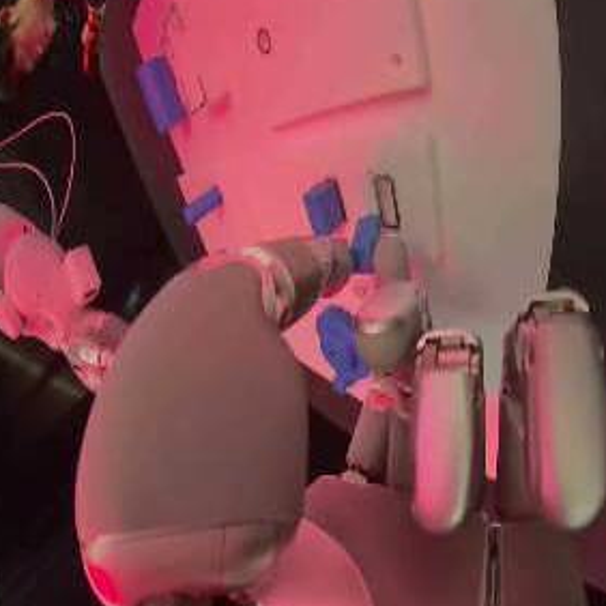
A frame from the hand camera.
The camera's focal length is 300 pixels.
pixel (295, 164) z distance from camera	0.181 metres.
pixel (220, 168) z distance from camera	0.261 metres.
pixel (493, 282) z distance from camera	0.120 metres.
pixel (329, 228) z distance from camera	0.161 metres.
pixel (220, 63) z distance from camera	0.185 metres.
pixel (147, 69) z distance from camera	0.231 metres.
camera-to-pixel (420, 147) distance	0.116 metres.
